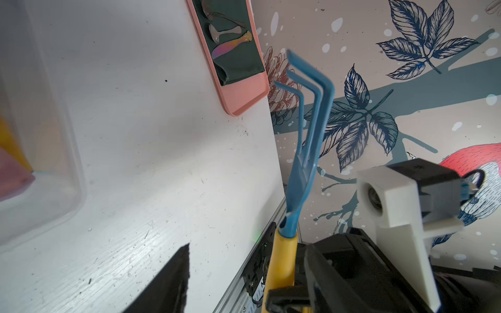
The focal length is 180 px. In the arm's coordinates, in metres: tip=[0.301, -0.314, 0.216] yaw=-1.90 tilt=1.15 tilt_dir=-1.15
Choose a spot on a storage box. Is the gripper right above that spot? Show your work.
Storage box: pixel (62, 190)
Going straight down, the gripper lands at: (96, 220)
Offset right in the image ≈ -0.032 m
Offset up in the image ≈ 0.032 m
Image right, in the arm's axes = (cos(yaw), sin(yaw)) = (cos(-1.90), sin(-1.90)) = (-0.323, -0.946)
Image up, in the arm's axes = (-sin(yaw), cos(yaw)) = (0.946, -0.323)
Move = offset right × image right + offset up × image up = -0.032 × (-0.323, -0.946) + 0.032 × (0.946, -0.323) = (0.041, 0.020) m
New position = tip + move = (0.301, -0.314) + (0.041, 0.020) = (0.342, -0.294) m
Distance to move = √(0.041² + 0.020²) = 0.046 m
Lined up (within 0.02 m)? 0.046 ≥ 0.02, so no
